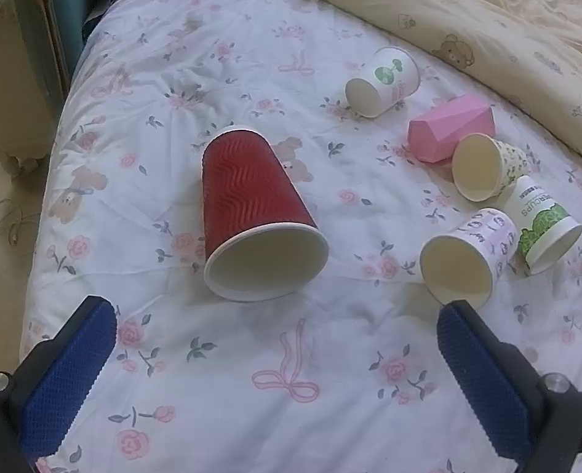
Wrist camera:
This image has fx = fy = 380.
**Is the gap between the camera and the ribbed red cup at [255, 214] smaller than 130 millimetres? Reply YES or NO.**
NO

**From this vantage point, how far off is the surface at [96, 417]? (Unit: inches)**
7.8 inches

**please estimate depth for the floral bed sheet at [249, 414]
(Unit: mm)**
228 millimetres

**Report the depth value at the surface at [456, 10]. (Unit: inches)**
18.6 inches

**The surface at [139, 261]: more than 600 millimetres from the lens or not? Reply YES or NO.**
NO

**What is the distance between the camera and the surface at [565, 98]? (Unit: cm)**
39.3 centimetres

